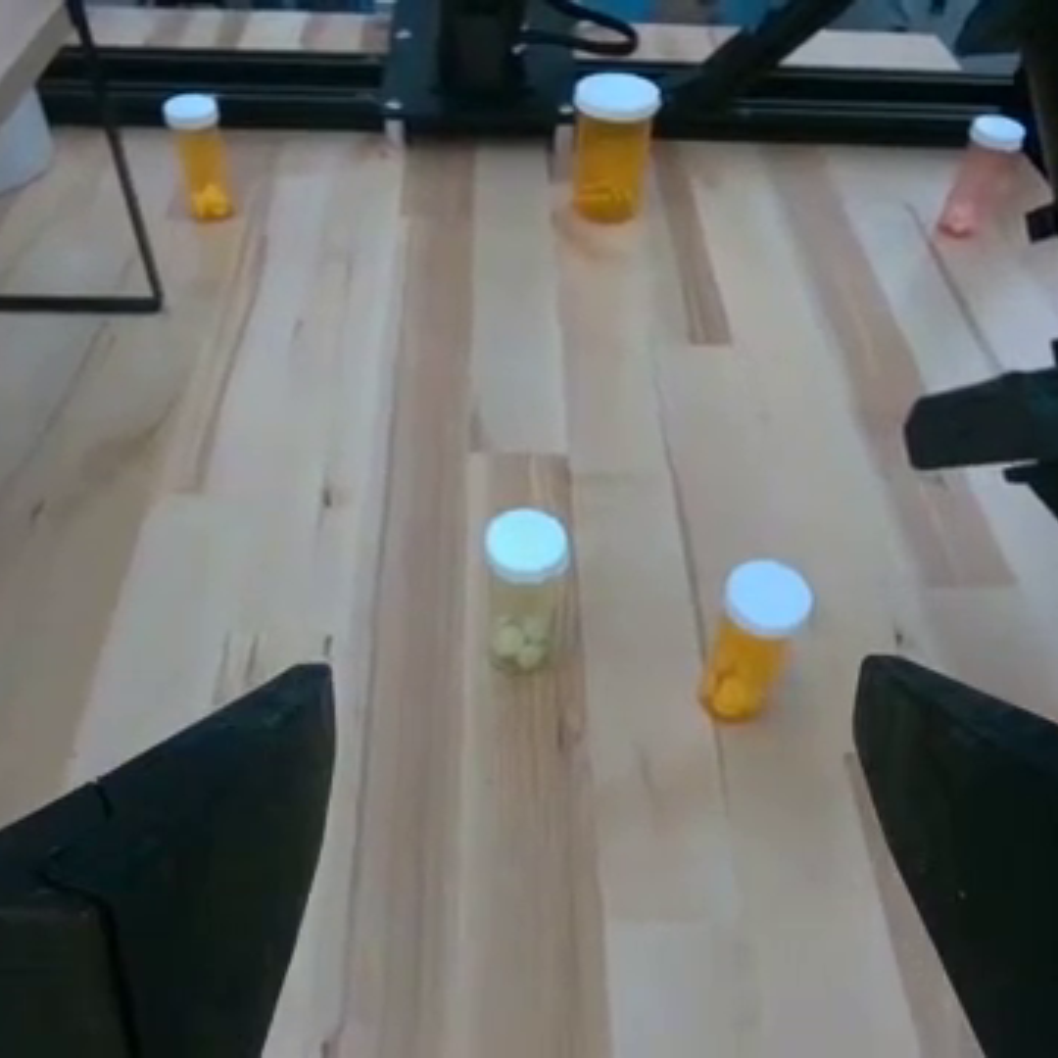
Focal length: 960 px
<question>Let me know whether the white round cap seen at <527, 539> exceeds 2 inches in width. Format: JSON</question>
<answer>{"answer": false}</answer>
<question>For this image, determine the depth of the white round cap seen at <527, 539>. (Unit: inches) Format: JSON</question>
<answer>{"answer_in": 12}</answer>
